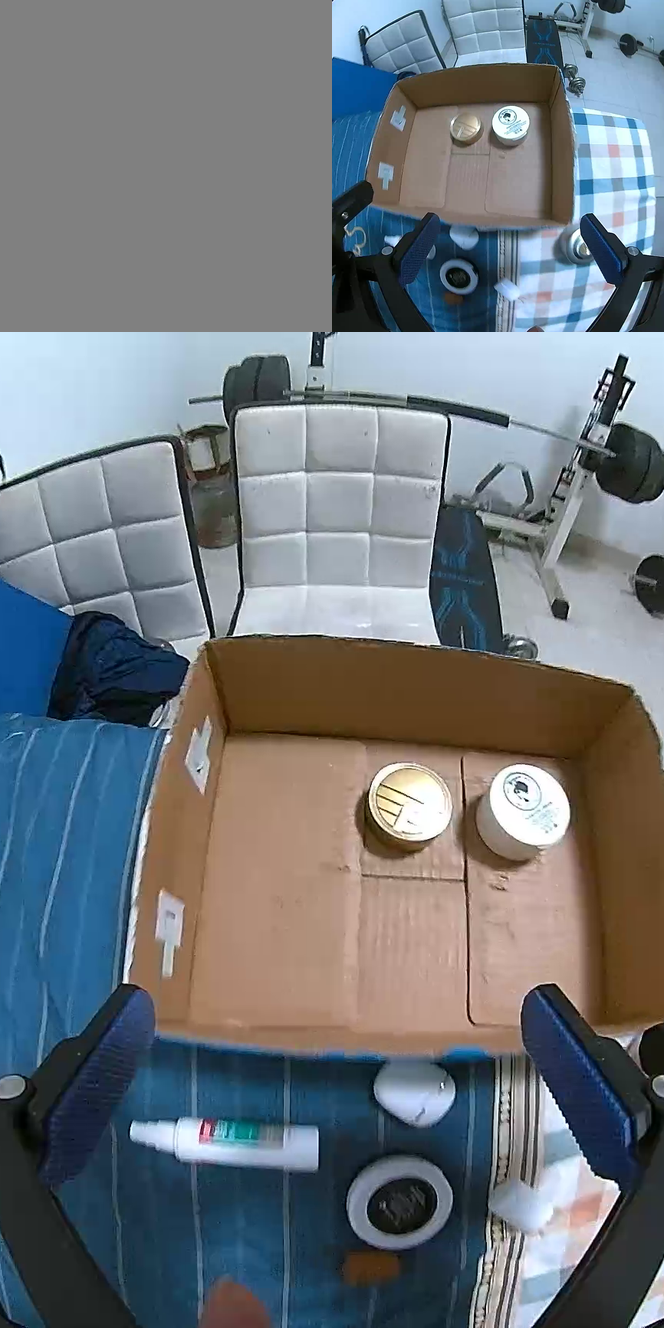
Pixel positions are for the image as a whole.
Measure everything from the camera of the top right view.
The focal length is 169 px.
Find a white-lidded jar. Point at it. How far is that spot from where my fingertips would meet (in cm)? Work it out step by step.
Where the fingertips would meet: at (510, 212), depth ≈ 12.9 cm
White-lidded jar: at (510, 124), depth ≈ 29.4 cm
Forward = object depth − fingertip depth = 29.4 − 12.9 = 16.5 cm
Right of the fingertips ≈ 0.0 cm
Down from the fingertips ≈ -11.0 cm
Distance = √(forward² + right² + down²) = √(16.5² + 0.0² + (-11.0)²) = 19.8 cm
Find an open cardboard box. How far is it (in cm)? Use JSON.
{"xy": [565, 155], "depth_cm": 23.4}
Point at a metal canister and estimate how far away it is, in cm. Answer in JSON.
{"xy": [574, 250], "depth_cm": 23.8}
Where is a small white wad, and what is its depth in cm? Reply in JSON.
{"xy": [508, 287], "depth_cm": 24.7}
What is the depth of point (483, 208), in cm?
30.5
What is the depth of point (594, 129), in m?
0.33
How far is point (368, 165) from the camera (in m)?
0.23
